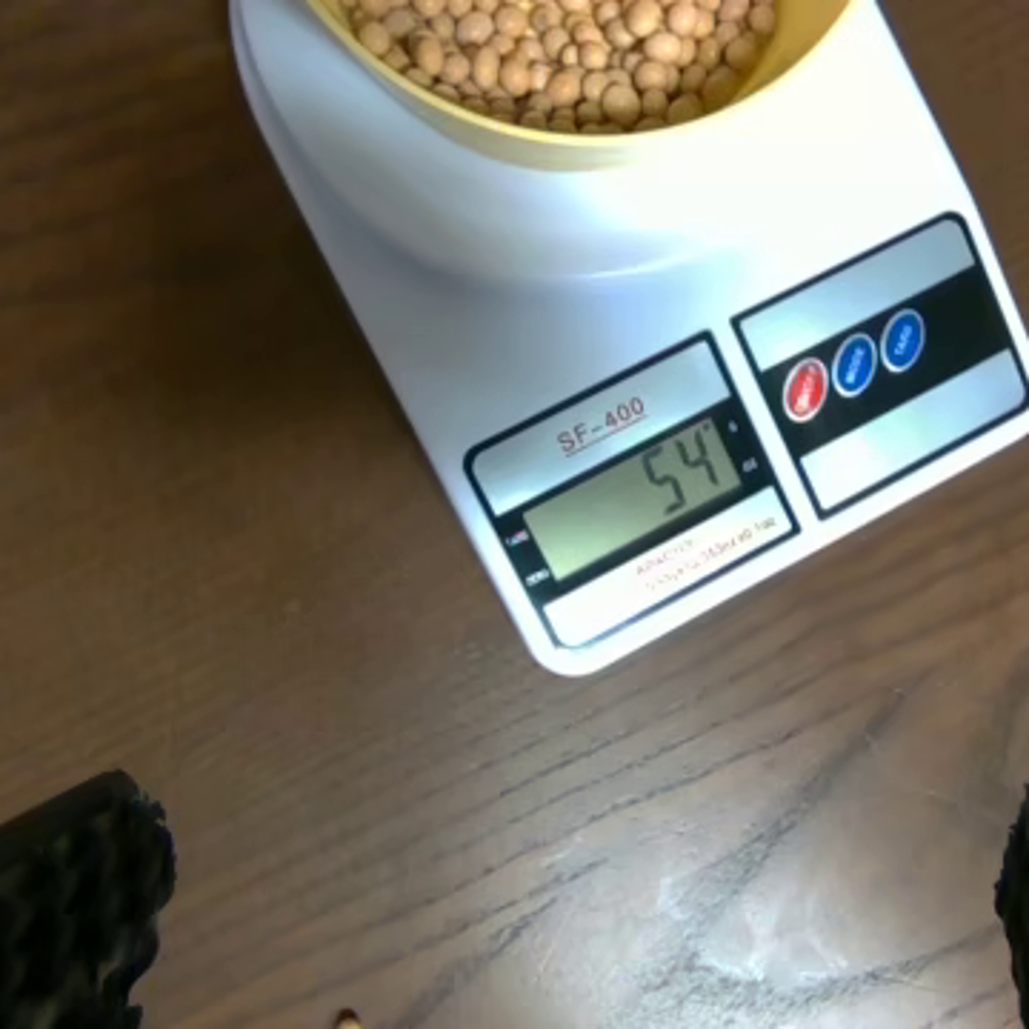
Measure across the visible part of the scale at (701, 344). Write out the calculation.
Actual size ≈ 14.9 cm
Opposite edges: (379, 353), (913, 86)
Size in pixels = √((913 - 379)² + (353 - 86)²) = 597 px
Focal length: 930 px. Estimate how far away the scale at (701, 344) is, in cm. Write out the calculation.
Distance from the camera = focal length · actual size / size in pixels = 930 · 14.9 / 597 = 23.2 cm
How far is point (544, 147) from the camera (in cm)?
18.0
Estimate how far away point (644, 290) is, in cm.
22.1
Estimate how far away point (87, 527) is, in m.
0.225
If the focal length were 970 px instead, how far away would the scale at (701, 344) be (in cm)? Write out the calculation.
Distance from the camera = focal length · actual size / size in pixels = 970 · 14.9 / 597 = 24.2 cm
